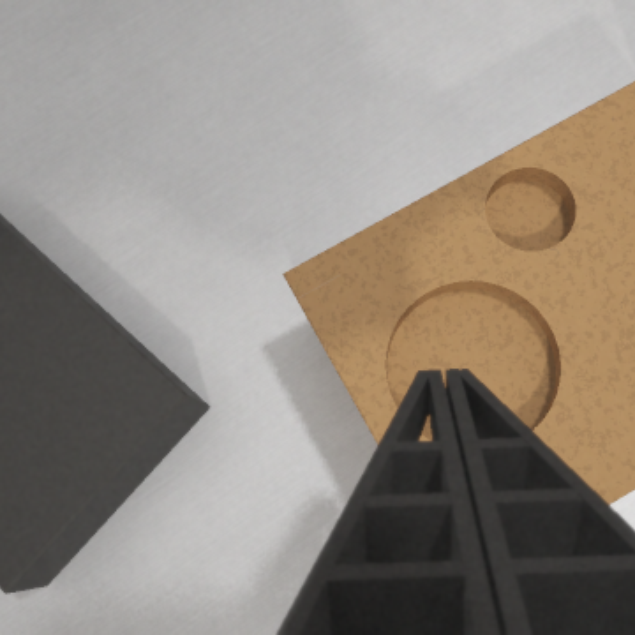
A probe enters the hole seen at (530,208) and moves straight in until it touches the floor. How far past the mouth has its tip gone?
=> about 7 mm
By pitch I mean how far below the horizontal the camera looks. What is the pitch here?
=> about 73 degrees
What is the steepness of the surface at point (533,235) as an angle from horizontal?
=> about 0 degrees
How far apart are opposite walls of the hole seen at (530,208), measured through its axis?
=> about 22 mm
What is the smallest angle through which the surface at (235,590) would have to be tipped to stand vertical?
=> about 90 degrees
